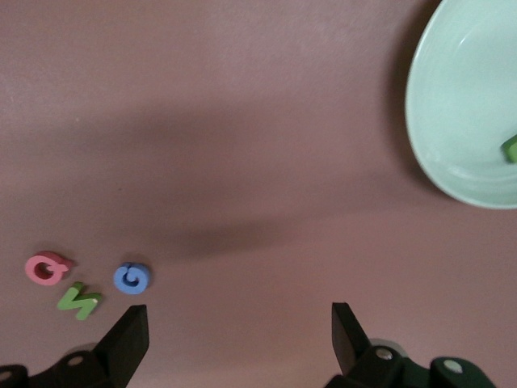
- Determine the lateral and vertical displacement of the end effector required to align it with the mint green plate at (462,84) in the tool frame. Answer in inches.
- right 6.8 in and up 5.4 in
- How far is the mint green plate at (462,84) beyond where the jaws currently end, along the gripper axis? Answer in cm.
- roughly 9.7 cm
